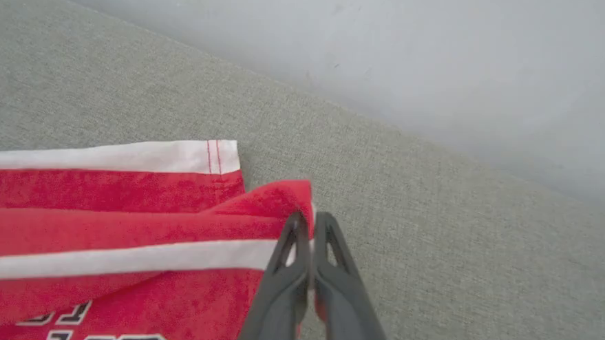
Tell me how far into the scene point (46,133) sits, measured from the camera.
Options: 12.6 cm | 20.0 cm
20.0 cm

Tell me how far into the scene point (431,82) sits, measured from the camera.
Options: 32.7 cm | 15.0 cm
32.7 cm

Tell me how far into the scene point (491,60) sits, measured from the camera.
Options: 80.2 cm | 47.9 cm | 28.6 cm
28.6 cm

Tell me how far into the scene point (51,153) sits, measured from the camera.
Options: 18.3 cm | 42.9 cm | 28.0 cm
18.3 cm

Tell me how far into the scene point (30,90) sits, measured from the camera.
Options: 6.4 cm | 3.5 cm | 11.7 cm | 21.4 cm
21.4 cm

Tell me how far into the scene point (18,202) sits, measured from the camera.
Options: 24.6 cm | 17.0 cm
17.0 cm

